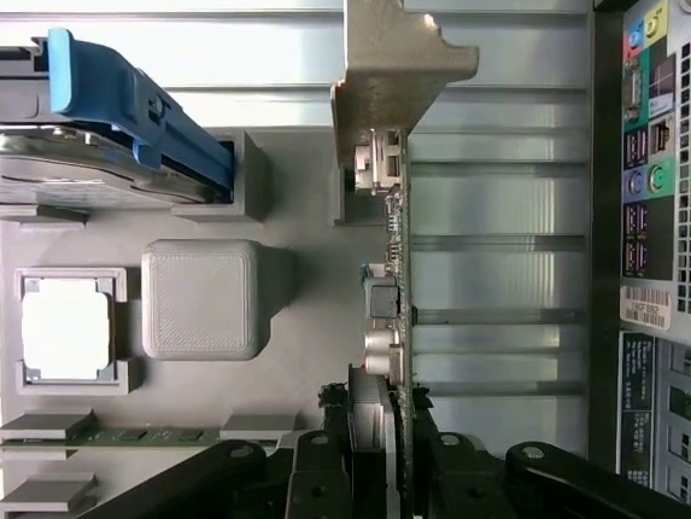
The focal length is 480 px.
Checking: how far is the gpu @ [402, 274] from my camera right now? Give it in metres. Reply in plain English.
It's 0.128m away.
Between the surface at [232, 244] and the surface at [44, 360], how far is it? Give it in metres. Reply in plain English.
~0.184m
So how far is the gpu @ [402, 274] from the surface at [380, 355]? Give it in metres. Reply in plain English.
Close to 0.026m.
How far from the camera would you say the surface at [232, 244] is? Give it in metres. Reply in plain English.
Roughly 0.111m.
